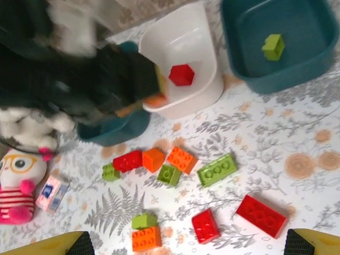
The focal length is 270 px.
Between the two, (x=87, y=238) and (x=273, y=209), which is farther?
(x=273, y=209)

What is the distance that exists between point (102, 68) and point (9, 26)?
3.35 inches

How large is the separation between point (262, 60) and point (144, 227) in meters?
0.361

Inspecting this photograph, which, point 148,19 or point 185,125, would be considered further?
point 148,19

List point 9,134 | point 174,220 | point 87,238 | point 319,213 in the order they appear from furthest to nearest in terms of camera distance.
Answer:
point 9,134, point 174,220, point 319,213, point 87,238

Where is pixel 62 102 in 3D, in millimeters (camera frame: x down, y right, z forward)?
(-22, -95, 243)

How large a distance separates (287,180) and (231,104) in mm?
172

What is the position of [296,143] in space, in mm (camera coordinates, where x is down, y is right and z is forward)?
(25, 191, 391)

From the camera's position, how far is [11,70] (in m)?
0.209

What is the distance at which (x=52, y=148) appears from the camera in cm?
71.1

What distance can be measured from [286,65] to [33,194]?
0.650 m

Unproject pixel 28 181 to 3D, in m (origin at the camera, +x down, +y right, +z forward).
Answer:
(0.129, -0.337, 0.648)

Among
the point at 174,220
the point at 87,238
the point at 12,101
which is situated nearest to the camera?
the point at 87,238

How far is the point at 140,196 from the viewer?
1.661ft

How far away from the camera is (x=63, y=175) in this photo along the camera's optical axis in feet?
2.172

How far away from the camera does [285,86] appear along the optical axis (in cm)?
41.4

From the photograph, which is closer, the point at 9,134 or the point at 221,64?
the point at 221,64

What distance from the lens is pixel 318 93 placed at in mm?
405

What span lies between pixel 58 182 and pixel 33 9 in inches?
19.69

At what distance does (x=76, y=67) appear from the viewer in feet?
0.804

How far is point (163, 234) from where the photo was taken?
446 mm

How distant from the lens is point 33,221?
650 millimetres

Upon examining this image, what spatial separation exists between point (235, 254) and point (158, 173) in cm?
18.6
